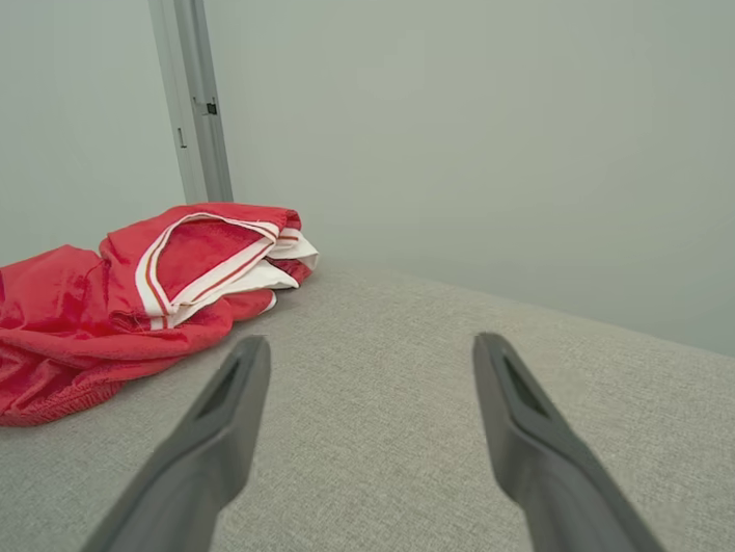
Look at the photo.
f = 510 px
Q: quick check: pixel (529, 108) or pixel (269, 475) closer to cam?
1) pixel (269, 475)
2) pixel (529, 108)
A: 1
Q: Give the depth of pixel (566, 54) relative to the camera.
1) 64.9 cm
2) 39.9 cm
A: 1
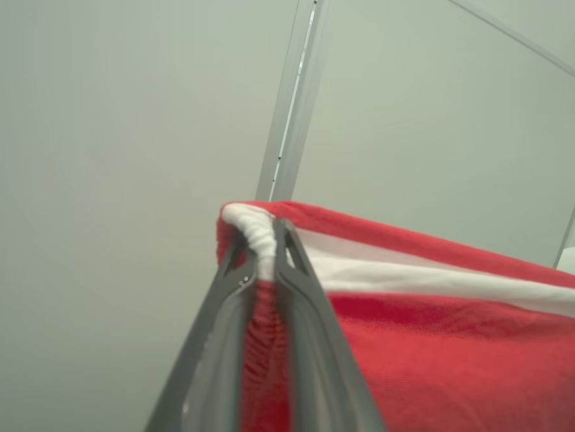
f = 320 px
Q: quick check: pixel (397, 58) or pixel (488, 210) closer to cam?
1) pixel (488, 210)
2) pixel (397, 58)
A: 2
Q: Give the depth of pixel (84, 274) relative to the camera.
1) 71.4 cm
2) 32.1 cm
3) 21.5 cm
4) 47.8 cm
A: 4
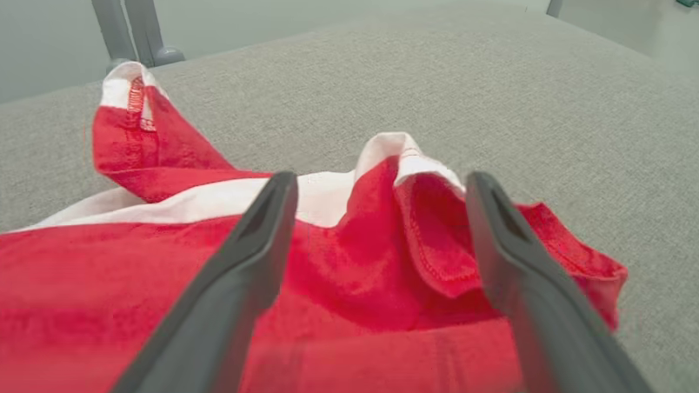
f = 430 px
Q: quick check: pixel (537, 41) or pixel (541, 324) closer to cam?
1) pixel (541, 324)
2) pixel (537, 41)
A: 1
Q: Give the depth of pixel (403, 72) relative to the camera.
1) 20.6 cm
2) 35.2 cm
3) 12.1 cm
4) 7.1 cm
A: 2
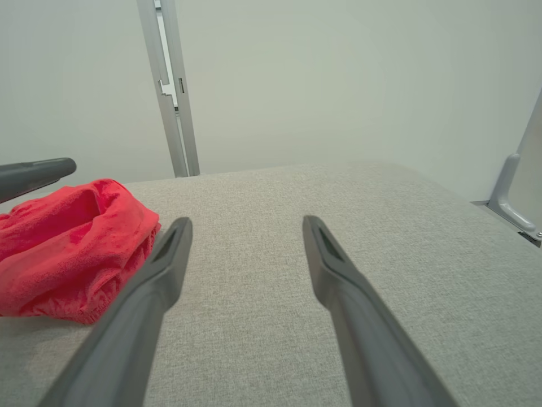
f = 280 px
Q: quick check: the garment at pixel (52, 249) or pixel (304, 125) closer to cam?
1) the garment at pixel (52, 249)
2) pixel (304, 125)
A: 1
Q: Give the depth of pixel (2, 48) relative to the camera.
1) 89.8 cm
2) 54.4 cm
A: 2
